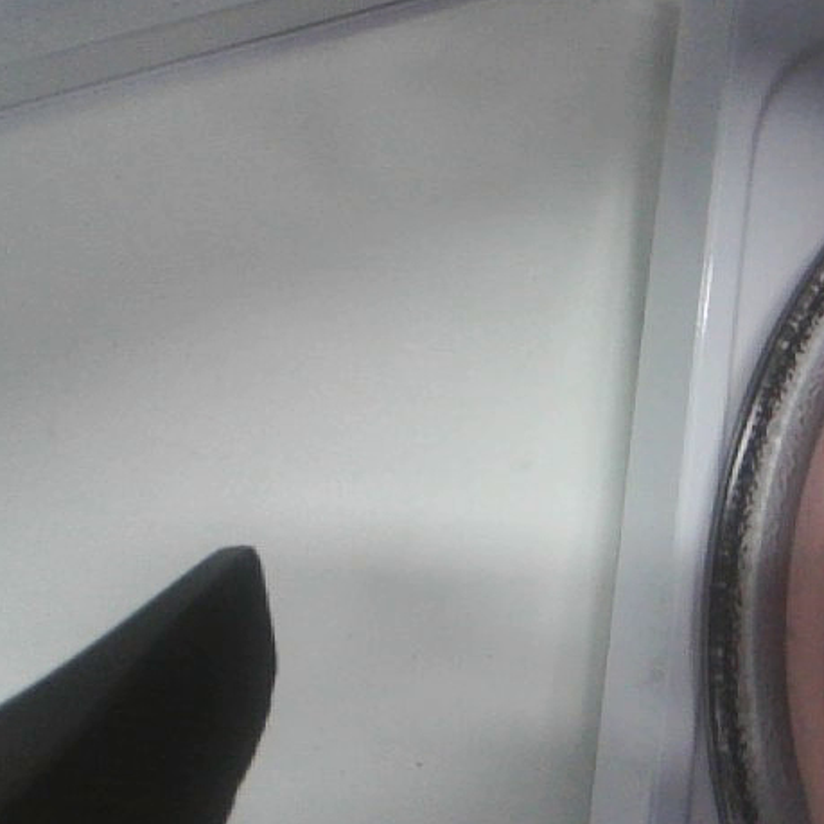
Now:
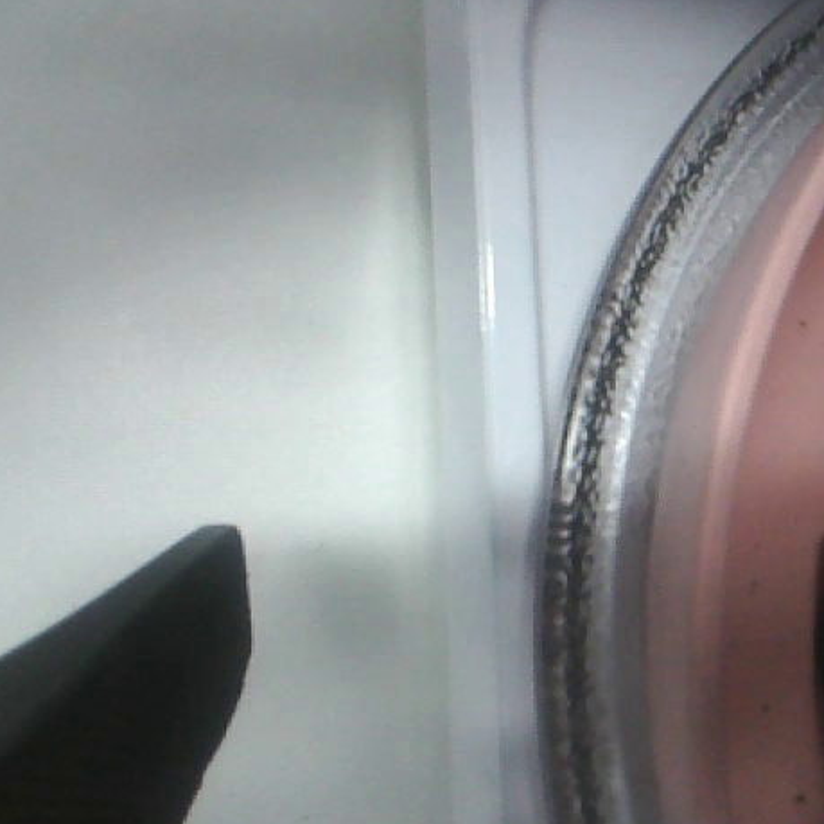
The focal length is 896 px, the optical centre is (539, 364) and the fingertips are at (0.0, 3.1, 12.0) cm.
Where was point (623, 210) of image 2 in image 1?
[803, 255]
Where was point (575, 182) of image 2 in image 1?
[776, 226]
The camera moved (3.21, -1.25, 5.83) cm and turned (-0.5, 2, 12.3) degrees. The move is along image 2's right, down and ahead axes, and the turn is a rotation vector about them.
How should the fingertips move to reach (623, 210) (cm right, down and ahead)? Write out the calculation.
Match in image 1: (803, 255)
Lens distortion: small
With the camera's turn undone = (803, 255) rotated by (0.5, -2, -12.3) degrees = (740, 198)
Parallax in x = 740 - 623 = 117 px
Pixels from centre = 740 - 539 = 201 px
Depth = (focal length * move right - pixels from centre * move ahead) / parallax = (896 * 3.21 - 201 * 5.83) / 117 = (2876.16 - 1171.83) / 117 = 1704.33 / 117 = 14.6 cm
Right of the camera = (x - centre x) * depth / focal length = (623 - 539) * 14.6 / 896 = 1.4 cm
Down from the camera = (y - centre y) * depth / focal length = (210 - 364) * 14.6 / 896 = -2.5 cm
From the fingertips = (right, down, depth) - fingertips = (1.4, -2.5, 14.6) - (0.0, 3.1, 12.0) = (1.4, -5.6, 2.6) cm
Is that point where the fingertips would close? no
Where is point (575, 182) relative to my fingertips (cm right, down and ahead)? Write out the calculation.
Match in image 1: (776, 226)
Lens distortion: small
With the camera's turn undone = (776, 226) rotated by (0.5, -2, -12.3) degrees = (708, 175)
Parallax in x = 708 - 575 = 133 px
Pixels from centre = 708 - 539 = 169 px
Depth = (focal length * move right - pixels from centre * move ahead) / parallax = (896 * 3.21 - 169 * 5.83) / 133 = (2876.16 - 985.27) / 133 = 1890.89 / 133 = 14.2 cm
Right of the camera = (x - centre x) * depth / focal length = (575 - 539) * 14.2 / 896 = 0.6 cm
Down from the camera = (y - centre y) * depth / focal length = (182 - 364) * 14.2 / 896 = -2.9 cm
From the fingertips = (right, down, depth) - fingertips = (0.6, -2.9, 14.2) - (0.0, 3.1, 12.0) = (0.6, -6.0, 2.2) cm
Is that point where the fingertips would close? no
